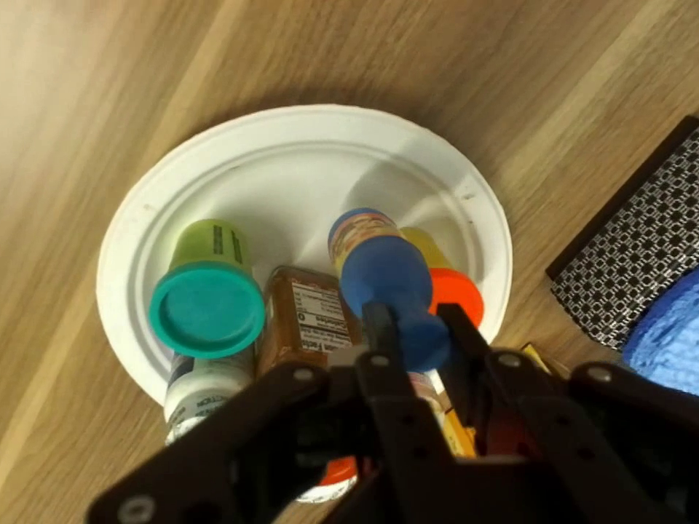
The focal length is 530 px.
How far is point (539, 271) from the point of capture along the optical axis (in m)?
0.32

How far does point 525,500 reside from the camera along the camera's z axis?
8.8 cm

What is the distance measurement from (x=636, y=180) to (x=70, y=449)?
14.87 inches

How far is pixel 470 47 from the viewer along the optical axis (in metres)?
0.24

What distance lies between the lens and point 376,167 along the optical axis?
0.856 ft

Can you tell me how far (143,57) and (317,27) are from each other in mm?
75

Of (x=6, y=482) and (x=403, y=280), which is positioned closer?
(x=403, y=280)

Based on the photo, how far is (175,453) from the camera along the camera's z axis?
0.303ft

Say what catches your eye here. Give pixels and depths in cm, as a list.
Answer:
- plate (286, 172): 25.7 cm

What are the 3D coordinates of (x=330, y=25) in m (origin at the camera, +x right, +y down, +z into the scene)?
(-0.008, -0.101, 0.229)

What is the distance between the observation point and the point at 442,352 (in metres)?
0.16

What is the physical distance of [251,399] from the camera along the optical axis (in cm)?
10.9

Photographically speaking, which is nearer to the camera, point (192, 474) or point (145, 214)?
point (192, 474)

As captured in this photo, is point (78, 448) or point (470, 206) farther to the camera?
point (78, 448)

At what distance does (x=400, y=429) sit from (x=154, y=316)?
16.3 centimetres

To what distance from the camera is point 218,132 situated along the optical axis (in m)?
0.22

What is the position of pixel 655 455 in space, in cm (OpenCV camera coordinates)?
(6.2, 3.9, 11.2)

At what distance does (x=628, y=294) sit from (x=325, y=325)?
0.488ft
